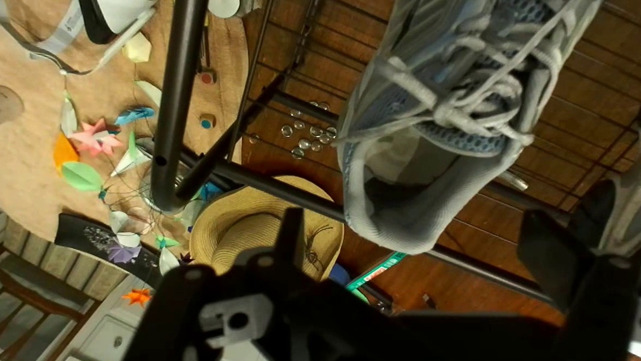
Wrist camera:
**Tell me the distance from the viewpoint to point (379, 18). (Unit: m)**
0.550

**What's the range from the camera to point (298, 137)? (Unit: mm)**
681

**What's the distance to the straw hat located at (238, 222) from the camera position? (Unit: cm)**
74.5

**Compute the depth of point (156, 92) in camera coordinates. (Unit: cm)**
66.8

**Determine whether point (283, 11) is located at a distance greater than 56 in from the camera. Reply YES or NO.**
NO

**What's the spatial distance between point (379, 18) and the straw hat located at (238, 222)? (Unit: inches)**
16.8

